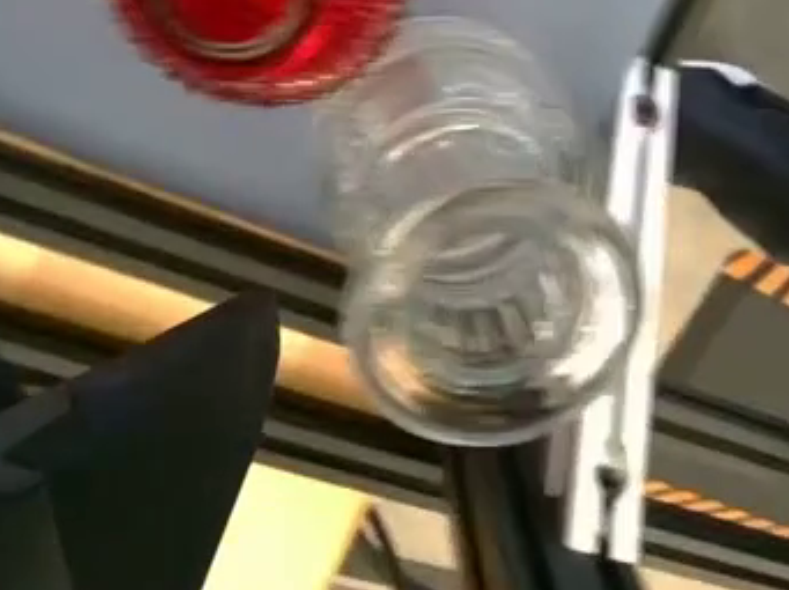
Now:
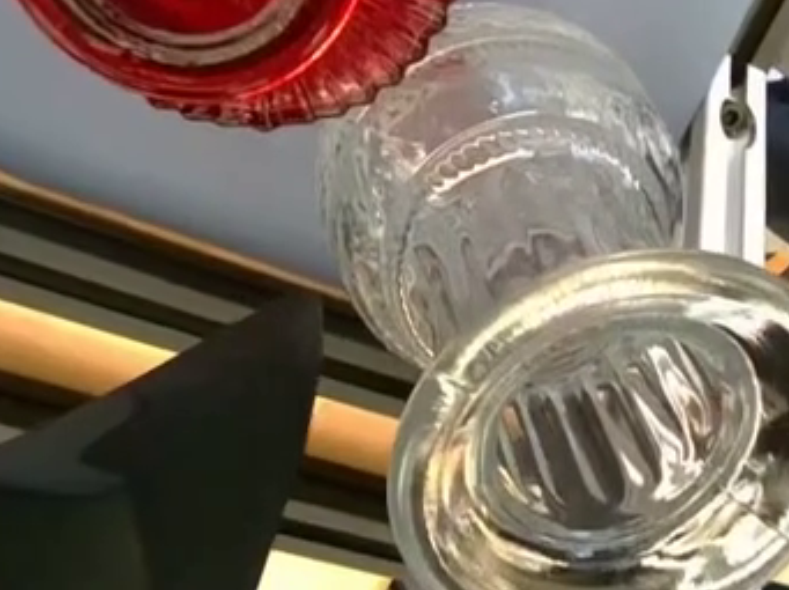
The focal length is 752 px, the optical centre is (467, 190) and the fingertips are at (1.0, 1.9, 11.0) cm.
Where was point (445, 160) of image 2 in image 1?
[397, 133]
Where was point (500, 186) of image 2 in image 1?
[435, 151]
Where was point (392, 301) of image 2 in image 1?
[358, 236]
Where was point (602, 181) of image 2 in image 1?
[508, 148]
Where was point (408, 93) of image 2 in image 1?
[372, 84]
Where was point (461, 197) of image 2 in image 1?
[407, 159]
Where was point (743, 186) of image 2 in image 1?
[648, 163]
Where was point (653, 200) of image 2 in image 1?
[546, 162]
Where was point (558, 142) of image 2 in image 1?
[480, 120]
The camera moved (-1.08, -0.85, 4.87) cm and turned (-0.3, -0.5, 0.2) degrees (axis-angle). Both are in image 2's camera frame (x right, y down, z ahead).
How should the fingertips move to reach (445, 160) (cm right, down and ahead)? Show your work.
In image 1: (397, 133)
Lens distortion: small
Corrected for the turn = (397, 133) rotated by (0.3, 0.5, -0.2) degrees = (403, 129)
Shift in x = 403 - 445 = -42 px
Pixels from centre = 403 - 467 = -64 px
Depth = (focal length * move right - pixels from centre * move ahead) / shift = (752 * (-1.08) - (-64) * 4.87) / (-42) = (-812.16 - (-311.68)) / (-42) = -500.48 / (-42) = 11.9 cm
Right of the camera = (x - centre x) * depth / focal length = (445 - 467) * 11.9 / 752 = -0.3 cm
Down from the camera = (y - centre y) * depth / focal length = (160 - 190) * 11.9 / 752 = -0.5 cm
Offset = (right, down, depth) - fingertips = (-0.3, -0.5, 11.9) - (1.0, 1.9, 11.0) = (-1.3, -2.4, 0.9) cm
Between the fingers? no
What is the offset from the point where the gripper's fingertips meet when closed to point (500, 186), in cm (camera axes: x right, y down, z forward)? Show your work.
In image 1: (435, 151)
Lens distortion: small
Corrected for the turn = (435, 151) rotated by (0.3, 0.5, -0.2) degrees = (441, 147)
Shift in x = 441 - 500 = -59 px
Pixels from centre = 441 - 467 = -26 px
Depth = (focal length * move right - pixels from centre * move ahead) / shift = (752 * (-1.08) - (-26) * 4.87) / (-59) = (-812.16 - (-126.62)) / (-59) = -685.54 / (-59) = 11.6 cm
Right of the camera = (x - centre x) * depth / focal length = (500 - 467) * 11.6 / 752 = 0.5 cm
Down from the camera = (y - centre y) * depth / focal length = (186 - 190) * 11.6 / 752 = -0.1 cm
Offset = (right, down, depth) - fingertips = (0.5, -0.1, 11.6) - (1.0, 1.9, 11.0) = (-0.5, -2.0, 0.6) cm
Between the fingers? maybe
